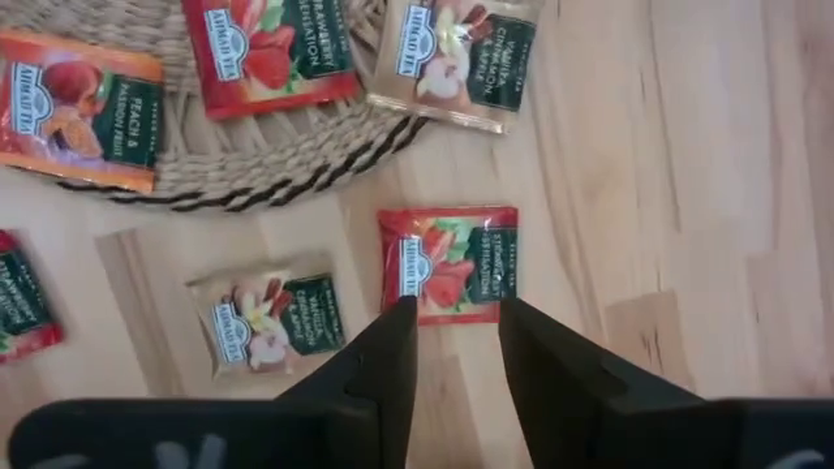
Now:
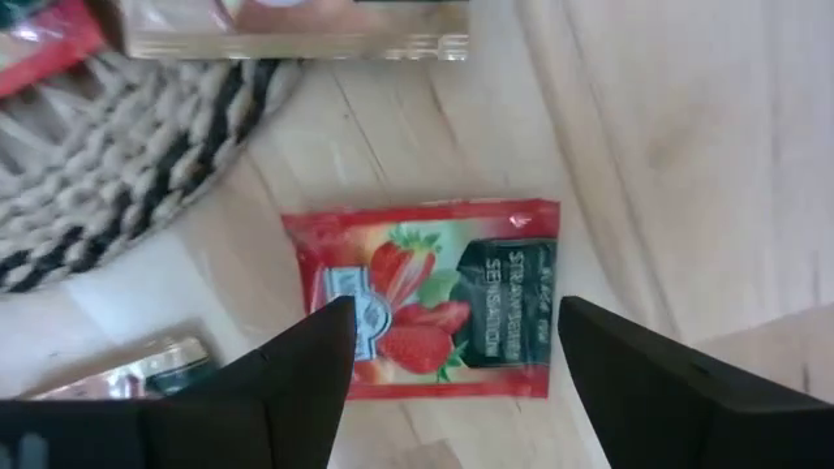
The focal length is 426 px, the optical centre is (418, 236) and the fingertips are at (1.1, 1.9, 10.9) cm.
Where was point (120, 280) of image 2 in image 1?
[294, 216]
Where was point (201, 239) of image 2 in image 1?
[350, 201]
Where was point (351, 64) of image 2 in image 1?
[460, 127]
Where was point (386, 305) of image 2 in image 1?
[430, 262]
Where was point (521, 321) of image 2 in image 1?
[500, 274]
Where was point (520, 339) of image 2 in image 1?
[499, 285]
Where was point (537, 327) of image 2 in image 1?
[509, 278]
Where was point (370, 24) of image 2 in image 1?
[476, 112]
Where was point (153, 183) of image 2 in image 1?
[342, 163]
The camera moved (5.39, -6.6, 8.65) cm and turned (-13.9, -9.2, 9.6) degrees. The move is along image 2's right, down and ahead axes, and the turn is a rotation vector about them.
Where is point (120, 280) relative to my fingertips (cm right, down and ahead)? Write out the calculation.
In image 1: (294, 216)
Lens distortion: small
With the camera's turn undone = (294, 216) rotated by (13.9, 9.2, -9.6) degrees = (352, 128)
Disparity in x = 352 - 120 = 232 px
Pixels from centre = 352 - 418 = -66 px
Depth = (focal length * move right - pixels from centre * move ahead) / disparity = (426 * 5.39 - (-66) * 8.65) / 232 = (2296.14 - (-570.9)) / 232 = 2867.04 / 232 = 12.4 cm
Right of the camera = (x - centre x) * depth / focal length = (120 - 418) * 12.4 / 426 = -8.7 cm
Down from the camera = (y - centre y) * depth / focal length = (280 - 236) * 12.4 / 426 = 1.3 cm
From the fingertips = (right, down, depth) - fingertips = (-8.7, 1.3, 12.4) - (1.1, 1.9, 10.9) = (-9.8, -0.6, 1.5) cm
Between the fingers? no
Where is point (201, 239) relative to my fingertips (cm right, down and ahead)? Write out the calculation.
In image 1: (350, 201)
Lens distortion: small
With the camera's turn undone = (350, 201) rotated by (13.9, 9.2, -9.6) degrees = (403, 101)
Disparity in x = 403 - 201 = 202 px
Pixels from centre = 403 - 418 = -15 px
Depth = (focal length * move right - pixels from centre * move ahead) / disparity = (426 * 5.39 - (-15) * 8.65) / 202 = (2296.14 - (-129.75)) / 202 = 2425.89 / 202 = 12.0 cm
Right of the camera = (x - centre x) * depth / focal length = (201 - 418) * 12.0 / 426 = -6.1 cm
Down from the camera = (y - centre y) * depth / focal length = (239 - 236) * 12.0 / 426 = 0.1 cm
From the fingertips = (right, down, depth) - fingertips = (-6.1, 0.1, 12.0) - (1.1, 1.9, 10.9) = (-7.2, -1.8, 1.1) cm
Between the fingers? no
